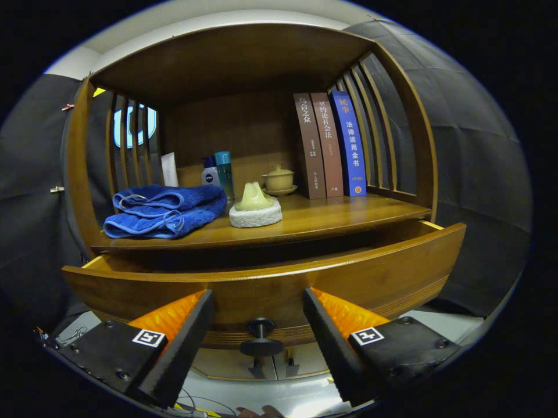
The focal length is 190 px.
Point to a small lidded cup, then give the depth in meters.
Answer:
(279, 178), 0.438 meters

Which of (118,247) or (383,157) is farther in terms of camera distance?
(383,157)

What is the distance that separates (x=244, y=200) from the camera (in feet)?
0.833

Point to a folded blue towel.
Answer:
[165,212]

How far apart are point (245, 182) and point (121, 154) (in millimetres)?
344

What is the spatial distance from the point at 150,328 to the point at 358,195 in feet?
1.333

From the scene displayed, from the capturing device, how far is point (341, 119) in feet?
1.105

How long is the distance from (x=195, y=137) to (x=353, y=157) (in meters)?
0.434

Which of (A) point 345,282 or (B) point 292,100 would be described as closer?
(A) point 345,282

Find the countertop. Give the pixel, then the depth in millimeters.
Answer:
[342,217], 242 millimeters

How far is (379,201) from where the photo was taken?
306 millimetres

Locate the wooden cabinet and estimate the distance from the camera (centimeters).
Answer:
(409, 133), 54.7 centimeters

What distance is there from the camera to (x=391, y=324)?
0.066m

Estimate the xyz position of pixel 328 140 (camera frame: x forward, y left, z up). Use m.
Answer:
(0.364, -0.104, 0.162)

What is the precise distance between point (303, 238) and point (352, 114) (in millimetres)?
325

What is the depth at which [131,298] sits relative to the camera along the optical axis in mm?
119

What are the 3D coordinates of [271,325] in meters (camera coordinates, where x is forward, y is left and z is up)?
(0.130, 0.003, -0.112)

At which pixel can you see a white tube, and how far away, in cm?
(169, 169), 42.6 cm

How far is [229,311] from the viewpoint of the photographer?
0.131 metres

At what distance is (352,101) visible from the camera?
0.347 meters

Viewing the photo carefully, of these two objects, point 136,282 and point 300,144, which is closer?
point 136,282

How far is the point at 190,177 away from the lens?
0.514 metres
